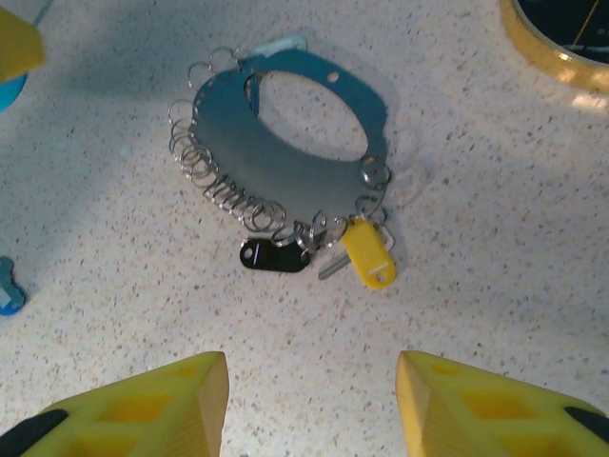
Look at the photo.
Q: Could you estimate how far point (45, 302) is from the camera?
A: 28.7 centimetres B: 18.1 centimetres
A: A
Q: Quick check: how far is point (291, 310) from point (551, 213)?
A: 41.1 centimetres B: 26.1 centimetres C: 16.6 centimetres
A: C
Q: Camera-to-point (287, 143) range?
A: 16.3 centimetres B: 27.0 centimetres
A: B
Q: I'm trying to tell which is farther from the camera, point (551, 213) or point (108, 91).
A: point (551, 213) B: point (108, 91)
A: B
